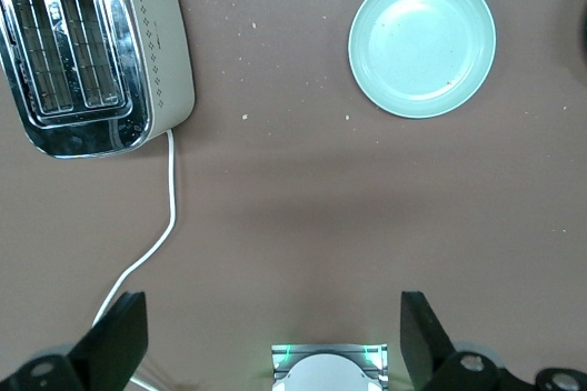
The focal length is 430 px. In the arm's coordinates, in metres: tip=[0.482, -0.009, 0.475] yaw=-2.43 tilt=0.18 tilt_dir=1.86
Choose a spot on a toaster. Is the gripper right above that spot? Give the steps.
Toaster: pixel (82, 33)
Going straight down, the gripper lands at: (319, 98)
Gap right in the image ≈ -0.246 m
Gap up in the image ≈ 0.100 m
Image right, in the arm's axes = (cos(yaw), sin(yaw)) = (cos(-2.43), sin(-2.43)) = (-0.757, -0.653)
Image up, in the arm's axes = (-sin(yaw), cos(yaw)) = (0.653, -0.757)
Move = gap right × image right + gap up × image up = -0.246 × (-0.757, -0.653) + 0.100 × (0.653, -0.757) = (0.252, 0.085) m
Target = tip + move = (0.482, -0.009) + (0.252, 0.085) = (0.734, 0.076) m
Length of the move = √(0.252² + 0.085²) = 0.266 m
Lined up (within 0.02 m)? 0.266 ≥ 0.02, so no
